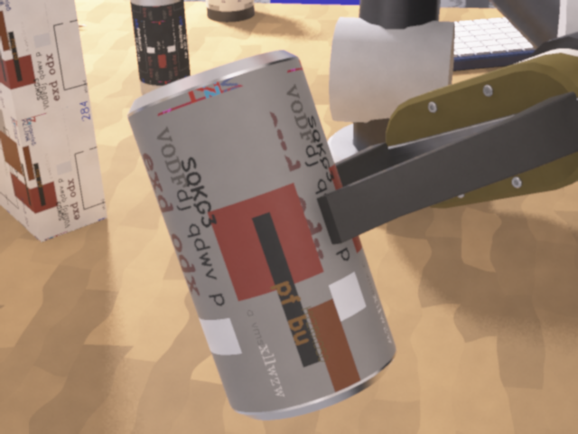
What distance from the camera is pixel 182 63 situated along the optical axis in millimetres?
945

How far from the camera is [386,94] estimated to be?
2.274ft

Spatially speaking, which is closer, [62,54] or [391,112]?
[62,54]

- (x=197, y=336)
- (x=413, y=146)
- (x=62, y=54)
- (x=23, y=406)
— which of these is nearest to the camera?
(x=413, y=146)

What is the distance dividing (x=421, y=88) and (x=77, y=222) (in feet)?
0.958

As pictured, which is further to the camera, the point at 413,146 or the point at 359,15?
the point at 359,15

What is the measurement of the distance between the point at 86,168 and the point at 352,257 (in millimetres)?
430

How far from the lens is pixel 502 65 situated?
1003mm

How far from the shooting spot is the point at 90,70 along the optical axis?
1.033 metres

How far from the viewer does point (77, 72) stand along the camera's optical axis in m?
0.664

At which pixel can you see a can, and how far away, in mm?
[262, 236], 298 mm

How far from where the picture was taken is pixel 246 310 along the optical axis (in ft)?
0.994

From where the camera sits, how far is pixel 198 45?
1.100 m

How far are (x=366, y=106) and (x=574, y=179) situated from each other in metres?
0.346

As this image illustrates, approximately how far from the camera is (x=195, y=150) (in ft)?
0.973

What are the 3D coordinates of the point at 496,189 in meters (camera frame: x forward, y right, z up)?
(0.402, 0.093, 0.012)

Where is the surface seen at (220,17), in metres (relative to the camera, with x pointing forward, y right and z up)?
(1.176, -0.090, 0.263)
